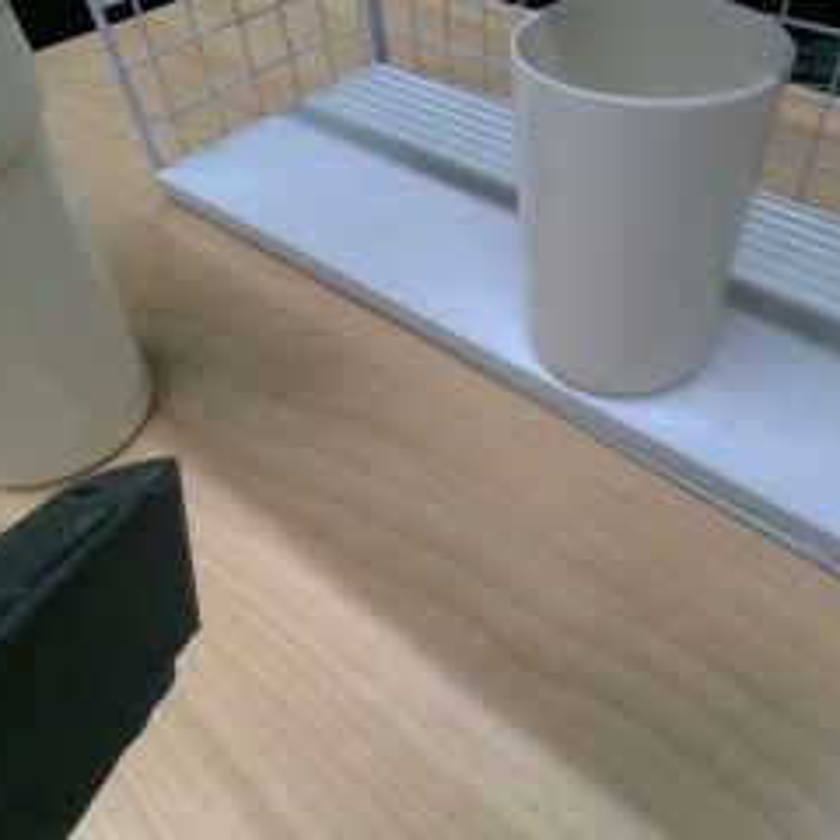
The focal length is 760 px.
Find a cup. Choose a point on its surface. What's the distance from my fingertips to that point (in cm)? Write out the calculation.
Where the fingertips would meet: at (555, 463), depth ≈ 11.2 cm
Cup: at (649, 78), depth ≈ 23.4 cm
Ahead = object depth - fingertip depth = 23.4 - 11.2 = 12.2 cm
Right of the fingertips ≈ 3.8 cm
Down from the fingertips ≈ -11.1 cm
Straight-line distance = √(ahead² + right² + down²) = √(12.2² + 3.8² + (-11.1)²) = 16.9 cm
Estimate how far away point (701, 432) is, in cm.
24.6
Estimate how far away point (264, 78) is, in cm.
45.9
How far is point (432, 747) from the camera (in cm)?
19.6
